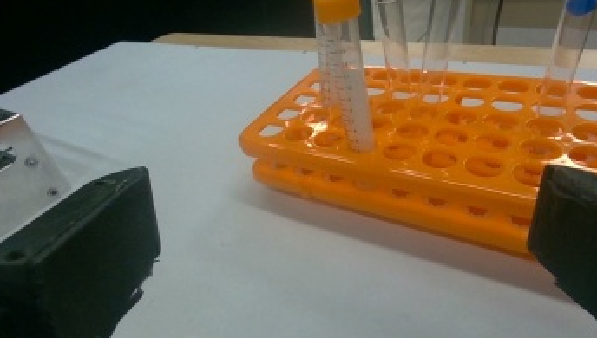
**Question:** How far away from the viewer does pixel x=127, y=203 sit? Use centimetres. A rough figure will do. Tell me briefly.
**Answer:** Pixel x=127, y=203 sits 8 centimetres from the camera.

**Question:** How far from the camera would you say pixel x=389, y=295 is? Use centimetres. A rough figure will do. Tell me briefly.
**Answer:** The distance from the camera to pixel x=389, y=295 is 19 centimetres.

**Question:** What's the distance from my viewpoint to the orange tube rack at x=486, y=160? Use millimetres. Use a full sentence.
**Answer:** The orange tube rack at x=486, y=160 is at a depth of 191 millimetres.

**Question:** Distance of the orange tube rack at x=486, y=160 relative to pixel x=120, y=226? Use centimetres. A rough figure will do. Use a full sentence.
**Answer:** The real-world distance between pixel x=120, y=226 and the orange tube rack at x=486, y=160 is approximately 18 centimetres.

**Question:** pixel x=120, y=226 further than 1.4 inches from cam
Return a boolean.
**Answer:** True

